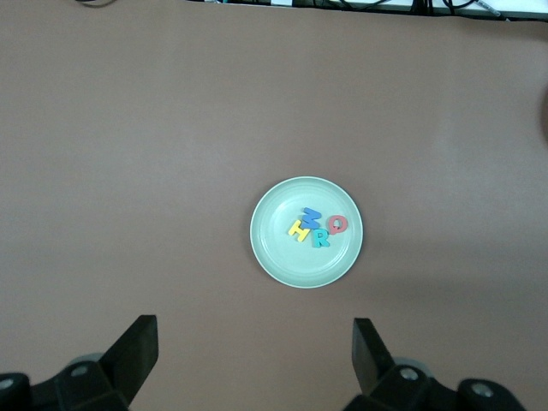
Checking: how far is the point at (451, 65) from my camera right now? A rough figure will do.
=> roughly 60 cm
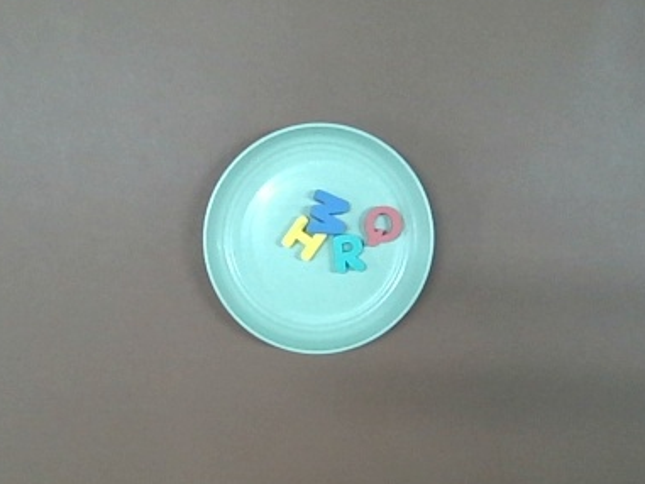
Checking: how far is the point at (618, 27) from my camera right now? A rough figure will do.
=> roughly 60 cm
